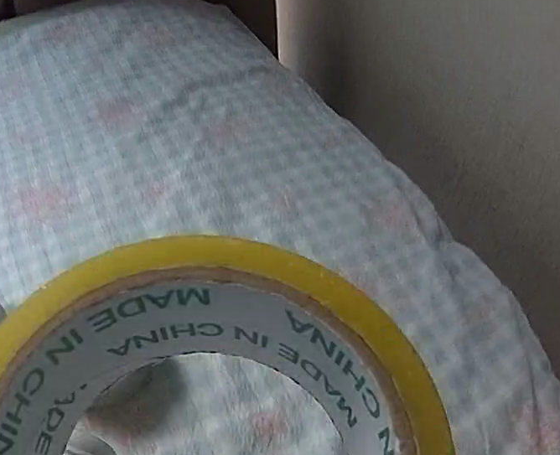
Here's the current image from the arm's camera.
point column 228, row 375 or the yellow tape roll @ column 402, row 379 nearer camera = The yellow tape roll @ column 402, row 379
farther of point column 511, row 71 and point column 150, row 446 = Point column 511, row 71
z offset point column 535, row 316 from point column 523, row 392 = 199 millimeters
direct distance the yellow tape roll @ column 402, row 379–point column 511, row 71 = 451 millimeters
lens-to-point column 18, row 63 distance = 515 millimeters
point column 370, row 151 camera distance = 453 millimeters
